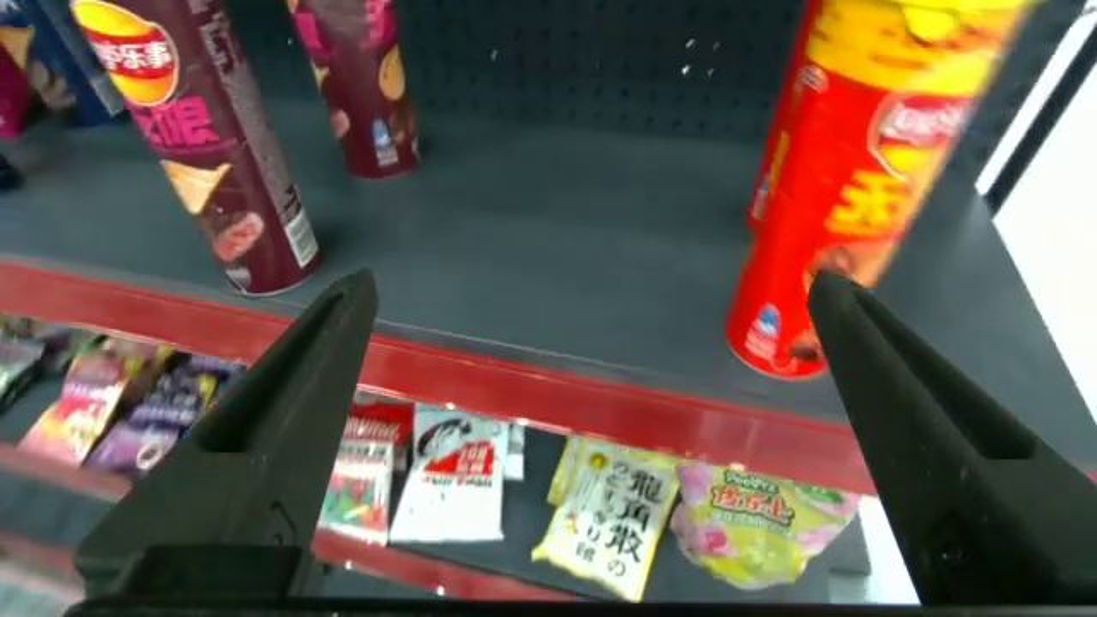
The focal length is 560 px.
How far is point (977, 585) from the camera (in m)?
0.076
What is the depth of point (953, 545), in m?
0.080
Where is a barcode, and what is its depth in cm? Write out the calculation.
Position in the image: (299, 230)
Opposite edges: (293, 217), (309, 259)
Size in the image = √((309 - 293)² + (259 - 217)²) = 45 px
Real size ≈ 3.1 cm
Depth = focal length · real size / size in the image = 560 · 3.1 / 45 = 38.6 cm
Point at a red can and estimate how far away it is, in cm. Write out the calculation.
Position in the image: (345, 26)
Opposite edges: (321, 92), (403, 75)
Size in the image = √((403 - 321)² + (92 - 75)²) = 84 px
Real size ≈ 6.2 cm
Depth = focal length · real size / size in the image = 560 · 6.2 / 84 = 41.3 cm
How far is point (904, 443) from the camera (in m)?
0.093
